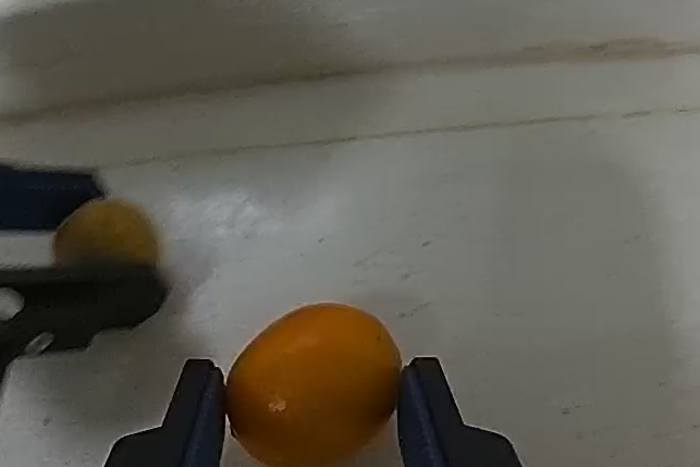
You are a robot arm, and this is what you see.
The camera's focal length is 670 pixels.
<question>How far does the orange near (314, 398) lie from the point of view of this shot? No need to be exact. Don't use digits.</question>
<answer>eleven centimetres</answer>
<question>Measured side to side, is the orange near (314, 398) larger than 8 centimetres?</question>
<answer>no</answer>
